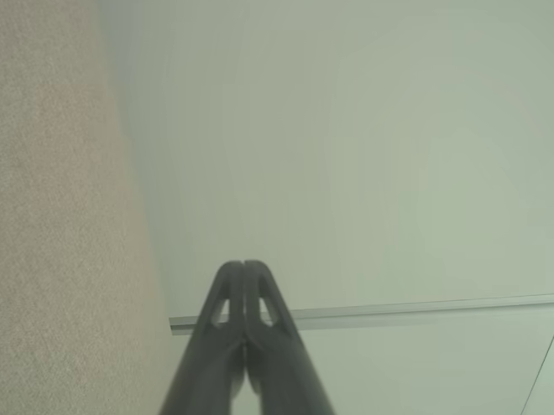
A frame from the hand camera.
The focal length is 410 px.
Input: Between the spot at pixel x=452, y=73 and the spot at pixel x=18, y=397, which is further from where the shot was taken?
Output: spot at pixel x=452, y=73
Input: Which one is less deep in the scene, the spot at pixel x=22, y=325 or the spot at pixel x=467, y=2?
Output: spot at pixel x=22, y=325
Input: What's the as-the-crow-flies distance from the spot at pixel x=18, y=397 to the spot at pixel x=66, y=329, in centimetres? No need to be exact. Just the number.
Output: 6
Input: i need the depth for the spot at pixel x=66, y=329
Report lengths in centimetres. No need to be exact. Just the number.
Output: 26
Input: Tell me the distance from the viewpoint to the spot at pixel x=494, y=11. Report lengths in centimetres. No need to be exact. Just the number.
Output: 52
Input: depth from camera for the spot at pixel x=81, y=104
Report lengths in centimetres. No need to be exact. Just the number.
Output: 32
